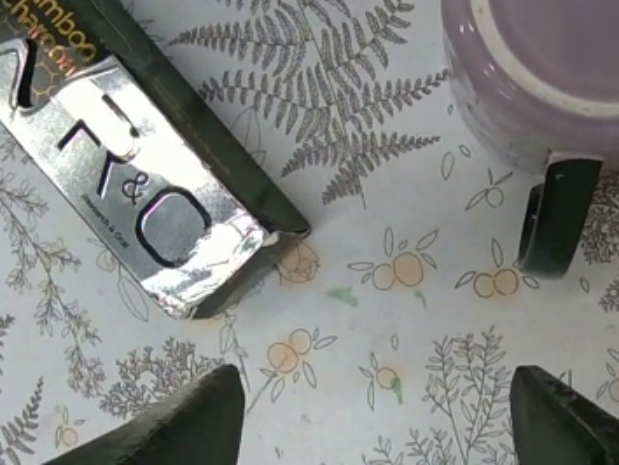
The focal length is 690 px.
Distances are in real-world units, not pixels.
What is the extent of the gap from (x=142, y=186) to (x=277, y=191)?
51 mm

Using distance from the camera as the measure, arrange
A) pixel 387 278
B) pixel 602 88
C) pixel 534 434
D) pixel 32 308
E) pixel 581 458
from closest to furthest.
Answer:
pixel 581 458 < pixel 534 434 < pixel 602 88 < pixel 387 278 < pixel 32 308

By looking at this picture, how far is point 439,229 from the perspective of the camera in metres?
0.25

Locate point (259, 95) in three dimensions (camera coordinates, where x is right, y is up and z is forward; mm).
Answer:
(-18, 52, 270)

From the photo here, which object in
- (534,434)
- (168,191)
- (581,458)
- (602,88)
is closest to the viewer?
(581,458)

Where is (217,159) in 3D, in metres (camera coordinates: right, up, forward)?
(-0.031, 0.024, 0.242)

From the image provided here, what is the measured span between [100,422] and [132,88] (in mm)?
141

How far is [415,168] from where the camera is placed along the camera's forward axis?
0.26 m

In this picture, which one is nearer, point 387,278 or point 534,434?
point 534,434

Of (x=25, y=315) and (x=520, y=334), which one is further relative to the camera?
(x=25, y=315)

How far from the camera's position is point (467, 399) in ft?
0.83

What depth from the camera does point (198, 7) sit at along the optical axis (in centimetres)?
27.5

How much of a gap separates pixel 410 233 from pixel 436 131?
3.9cm

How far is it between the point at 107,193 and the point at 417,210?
0.359 ft

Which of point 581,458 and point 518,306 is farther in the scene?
point 518,306

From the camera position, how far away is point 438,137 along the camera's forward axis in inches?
9.99

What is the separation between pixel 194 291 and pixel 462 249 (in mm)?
98

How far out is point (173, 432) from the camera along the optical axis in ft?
0.34

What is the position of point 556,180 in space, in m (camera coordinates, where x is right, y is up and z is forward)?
(0.066, 0.014, 0.179)

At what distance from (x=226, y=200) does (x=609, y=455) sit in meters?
0.17

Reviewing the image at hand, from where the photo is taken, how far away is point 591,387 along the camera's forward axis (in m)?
0.24

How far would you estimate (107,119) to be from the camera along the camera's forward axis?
0.24m

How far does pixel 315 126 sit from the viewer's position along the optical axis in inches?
10.44
